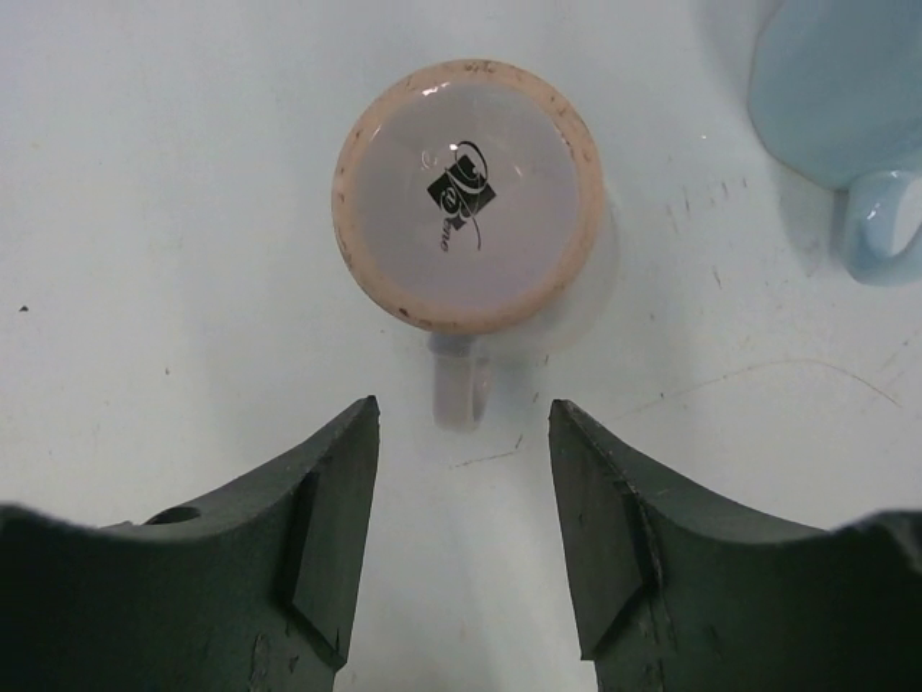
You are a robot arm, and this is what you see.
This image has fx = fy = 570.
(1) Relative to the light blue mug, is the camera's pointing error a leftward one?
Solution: Yes.
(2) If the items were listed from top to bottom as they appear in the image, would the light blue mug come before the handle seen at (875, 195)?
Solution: Yes.
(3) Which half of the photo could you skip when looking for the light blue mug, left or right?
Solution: Left.
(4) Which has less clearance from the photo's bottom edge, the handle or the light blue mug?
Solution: The handle.
